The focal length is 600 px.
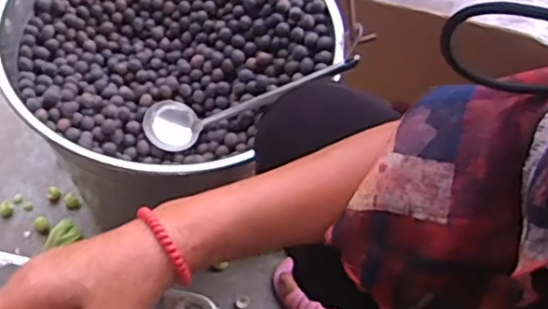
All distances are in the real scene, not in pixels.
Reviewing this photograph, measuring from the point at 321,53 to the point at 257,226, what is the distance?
27.9 cm

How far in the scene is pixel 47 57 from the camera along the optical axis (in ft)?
1.92

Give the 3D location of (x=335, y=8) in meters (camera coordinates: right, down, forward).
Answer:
(0.061, -0.146, 0.599)

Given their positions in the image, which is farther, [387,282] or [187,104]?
[187,104]

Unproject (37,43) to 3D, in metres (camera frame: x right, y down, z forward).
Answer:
(-0.242, -0.113, 0.586)

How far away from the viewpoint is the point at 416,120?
0.37m

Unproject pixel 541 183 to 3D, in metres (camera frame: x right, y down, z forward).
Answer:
(0.134, 0.014, 0.319)

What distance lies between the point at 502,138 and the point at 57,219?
593mm

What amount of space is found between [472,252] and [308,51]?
0.956 ft

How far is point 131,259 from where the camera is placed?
1.026ft

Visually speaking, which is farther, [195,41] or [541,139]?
[195,41]

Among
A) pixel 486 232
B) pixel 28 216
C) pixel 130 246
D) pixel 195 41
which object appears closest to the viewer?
pixel 130 246

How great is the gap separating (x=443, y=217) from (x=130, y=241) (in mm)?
173

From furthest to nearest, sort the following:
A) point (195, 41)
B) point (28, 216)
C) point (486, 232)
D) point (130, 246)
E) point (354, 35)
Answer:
point (28, 216), point (195, 41), point (354, 35), point (486, 232), point (130, 246)

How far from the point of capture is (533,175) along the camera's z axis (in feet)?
1.06

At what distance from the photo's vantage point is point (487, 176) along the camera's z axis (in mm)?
340

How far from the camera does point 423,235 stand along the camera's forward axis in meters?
0.35

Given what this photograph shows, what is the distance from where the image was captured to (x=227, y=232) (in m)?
0.33

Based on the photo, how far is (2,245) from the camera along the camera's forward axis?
733 mm

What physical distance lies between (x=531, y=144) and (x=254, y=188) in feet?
0.49

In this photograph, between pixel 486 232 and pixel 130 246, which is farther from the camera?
pixel 486 232

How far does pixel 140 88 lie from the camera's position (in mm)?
606

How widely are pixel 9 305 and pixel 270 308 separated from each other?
479 millimetres
